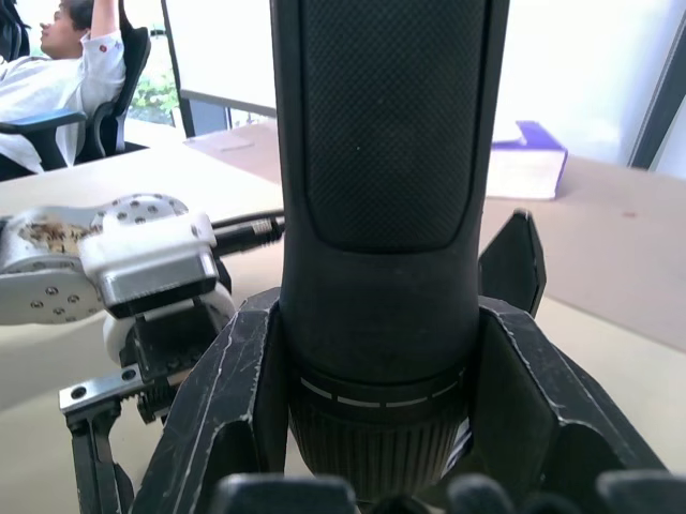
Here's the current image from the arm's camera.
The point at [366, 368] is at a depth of 72mm.
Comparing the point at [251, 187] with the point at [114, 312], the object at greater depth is the point at [251, 187].
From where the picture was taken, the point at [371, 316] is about 68mm away.
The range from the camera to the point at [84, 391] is 172mm.
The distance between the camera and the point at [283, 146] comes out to 64mm.
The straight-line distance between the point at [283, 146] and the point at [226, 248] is 127mm.
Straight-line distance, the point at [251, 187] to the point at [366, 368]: 486mm.
